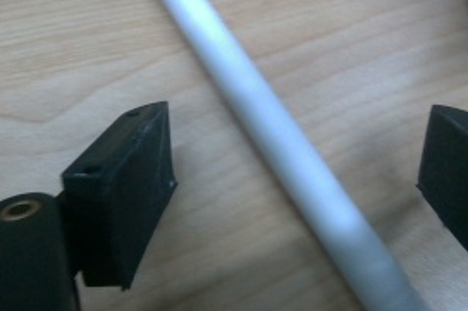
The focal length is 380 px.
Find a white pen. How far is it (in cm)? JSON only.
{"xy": [365, 262], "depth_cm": 9.1}
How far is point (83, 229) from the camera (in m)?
0.06
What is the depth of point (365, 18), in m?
0.13
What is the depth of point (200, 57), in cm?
11.5
